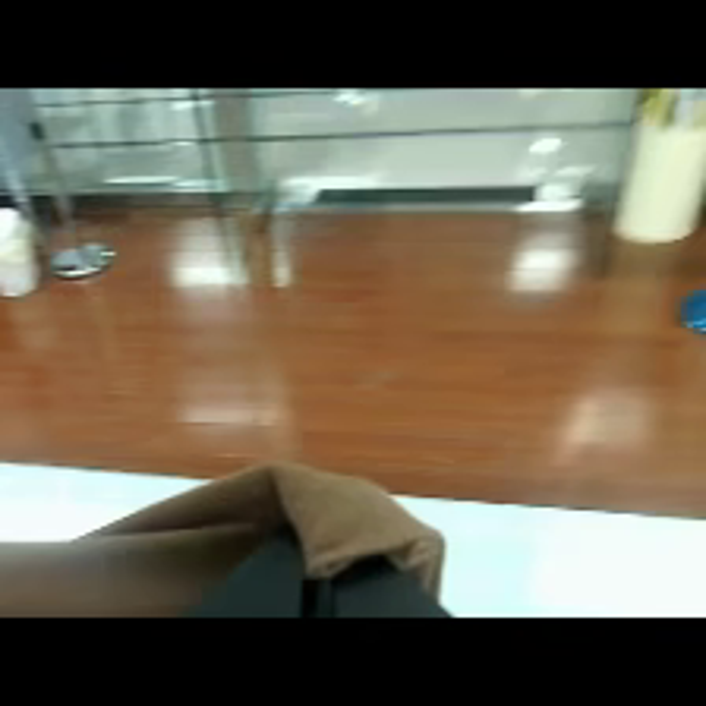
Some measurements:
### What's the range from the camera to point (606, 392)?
Point (606, 392) sits about 958 millimeters away.

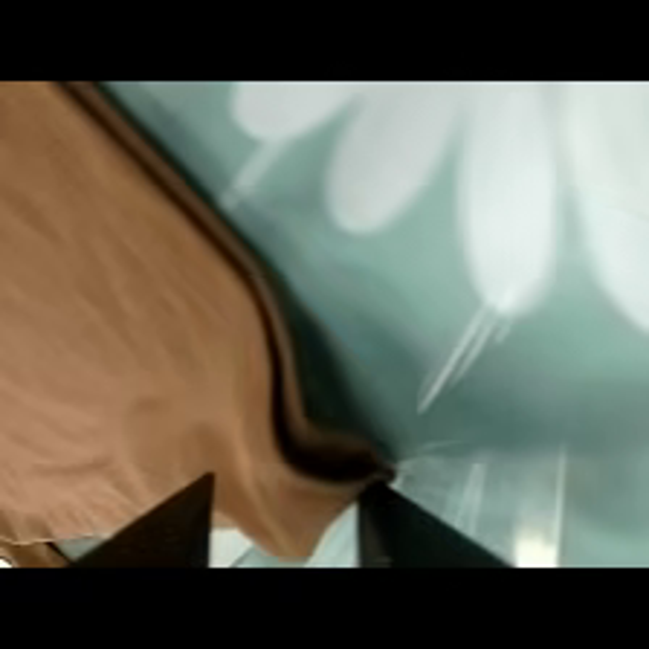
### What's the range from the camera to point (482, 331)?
Point (482, 331) sits about 129 millimeters away.

